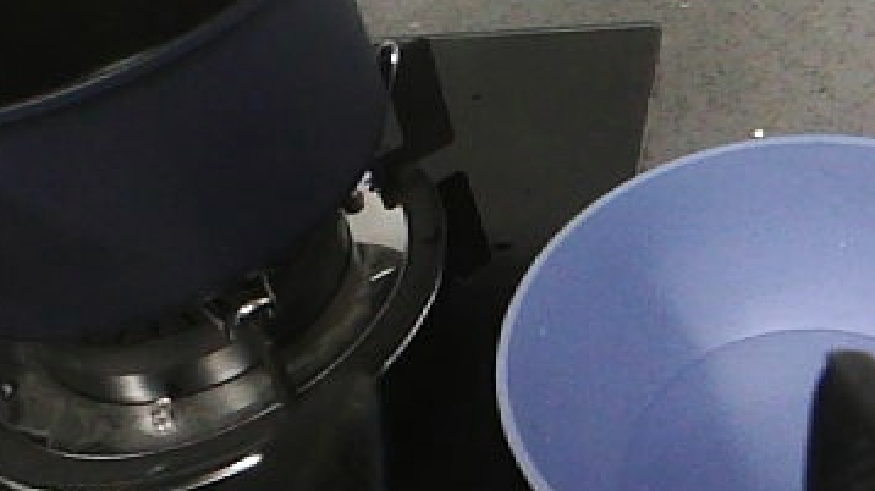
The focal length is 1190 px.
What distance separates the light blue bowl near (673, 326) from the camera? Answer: approx. 362 mm
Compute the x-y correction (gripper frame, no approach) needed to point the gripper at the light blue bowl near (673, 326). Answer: 25 mm to the right, 114 mm down
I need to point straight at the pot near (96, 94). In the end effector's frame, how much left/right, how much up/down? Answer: 123 mm to the left, 27 mm down
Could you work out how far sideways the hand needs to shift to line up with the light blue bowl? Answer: 25 mm to the right
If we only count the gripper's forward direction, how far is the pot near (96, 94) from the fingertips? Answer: approx. 186 mm
